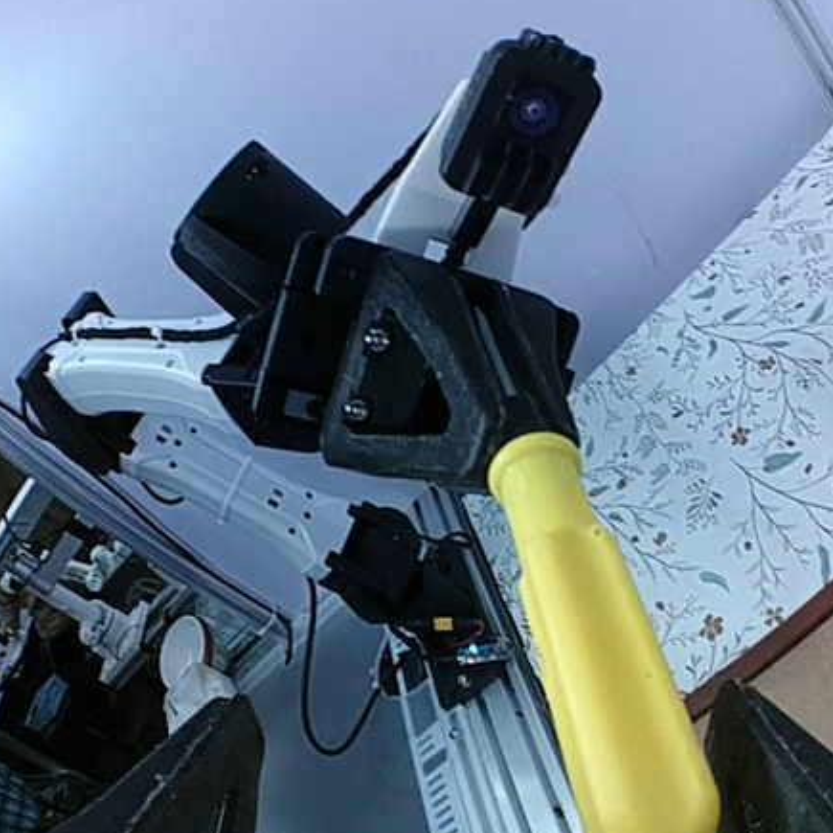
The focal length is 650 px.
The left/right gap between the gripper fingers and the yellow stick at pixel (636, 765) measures 1.9 centimeters to the right.
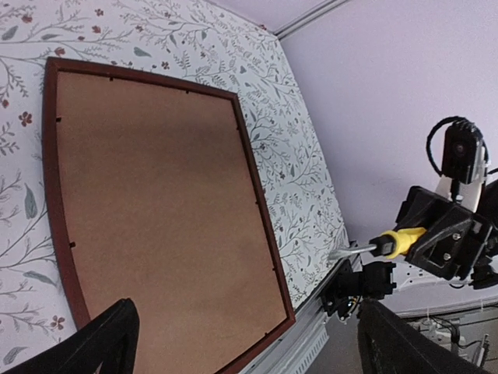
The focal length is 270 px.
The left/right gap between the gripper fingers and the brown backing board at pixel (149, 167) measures 12.0 centimeters to the left.
